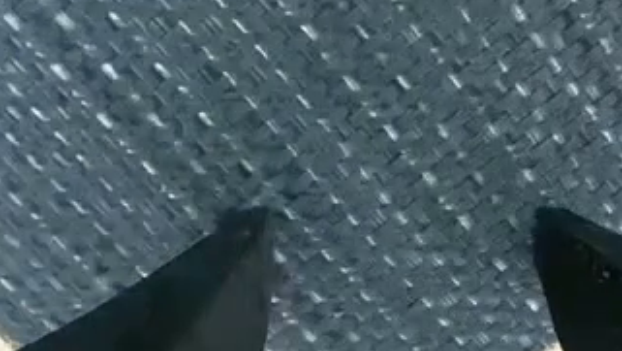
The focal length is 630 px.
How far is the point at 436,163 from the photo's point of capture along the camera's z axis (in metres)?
0.104

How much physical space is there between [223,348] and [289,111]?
0.040 metres

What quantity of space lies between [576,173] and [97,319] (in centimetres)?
7.7

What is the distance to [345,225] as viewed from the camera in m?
0.110

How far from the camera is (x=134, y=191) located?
11.0 cm

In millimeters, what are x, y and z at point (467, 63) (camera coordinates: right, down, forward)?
(25, -18, 98)

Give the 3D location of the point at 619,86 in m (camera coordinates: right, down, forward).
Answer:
(0.050, -0.014, 0.097)

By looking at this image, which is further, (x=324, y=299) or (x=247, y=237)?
(x=324, y=299)

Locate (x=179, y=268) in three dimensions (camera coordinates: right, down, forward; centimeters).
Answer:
(-1.6, 1.2, 8.2)

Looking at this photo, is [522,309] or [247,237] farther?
[522,309]

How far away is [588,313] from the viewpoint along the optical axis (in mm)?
88

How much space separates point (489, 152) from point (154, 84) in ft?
0.185

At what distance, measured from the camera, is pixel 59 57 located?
0.103m

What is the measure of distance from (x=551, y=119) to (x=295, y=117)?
0.042 metres

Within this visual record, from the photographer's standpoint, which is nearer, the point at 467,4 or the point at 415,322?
the point at 467,4

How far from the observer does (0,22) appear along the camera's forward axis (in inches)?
3.99

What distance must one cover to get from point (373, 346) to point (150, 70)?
0.063 metres

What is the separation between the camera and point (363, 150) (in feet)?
0.343

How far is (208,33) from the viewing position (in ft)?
0.326

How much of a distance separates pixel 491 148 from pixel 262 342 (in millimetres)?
48

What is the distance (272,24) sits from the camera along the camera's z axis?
98mm
